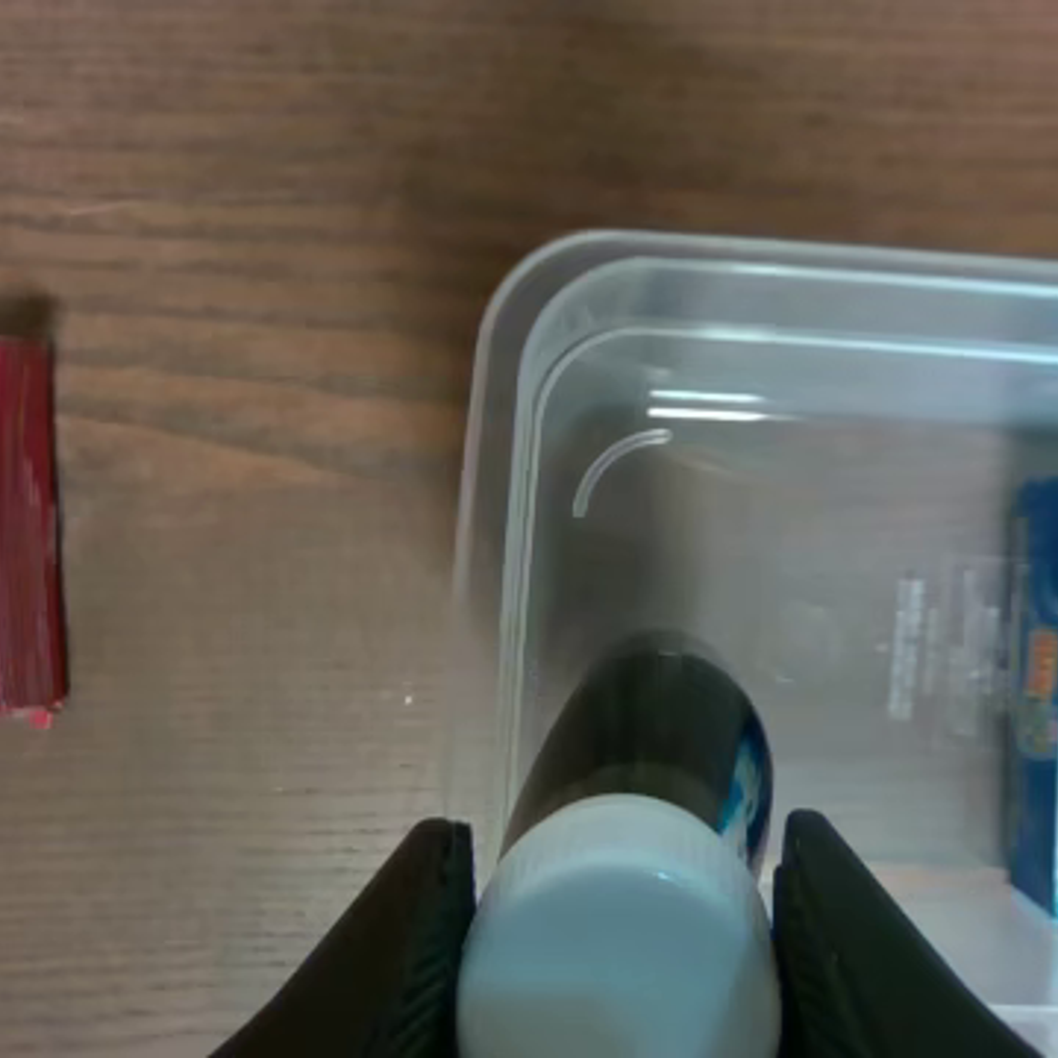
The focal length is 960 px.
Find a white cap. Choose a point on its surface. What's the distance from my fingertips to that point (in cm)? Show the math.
Where the fingertips would meet: at (587, 869), depth ≈ 9.5 cm
White cap: at (618, 950), depth ≈ 7.8 cm
Ahead = object depth - fingertip depth = 7.8 - 9.5 = -1.7 cm
Right of the fingertips ≈ 0.3 cm
Down from the fingertips ≈ 0.1 cm
Straight-line distance = sqrt(ahead^2 + right^2 + down^2) = sqrt((-1.7)^2 + 0.3^2 + 0.1^2) = 1.7 cm
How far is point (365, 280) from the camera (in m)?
0.24
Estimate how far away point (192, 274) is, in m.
0.23
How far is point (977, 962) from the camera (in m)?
0.24
